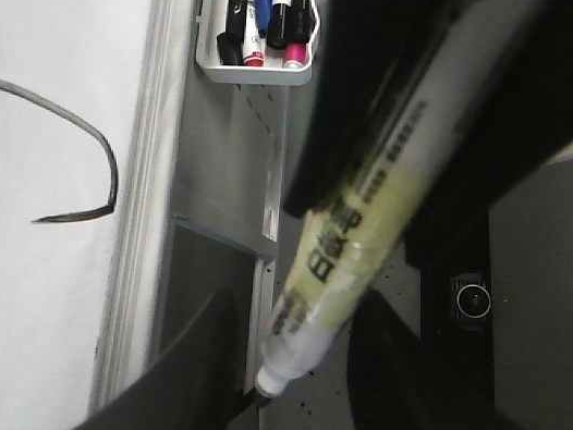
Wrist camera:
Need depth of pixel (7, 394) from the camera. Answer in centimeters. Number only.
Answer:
18.9
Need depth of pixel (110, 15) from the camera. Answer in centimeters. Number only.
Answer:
22.2
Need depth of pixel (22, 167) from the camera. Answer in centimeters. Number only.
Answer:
19.7
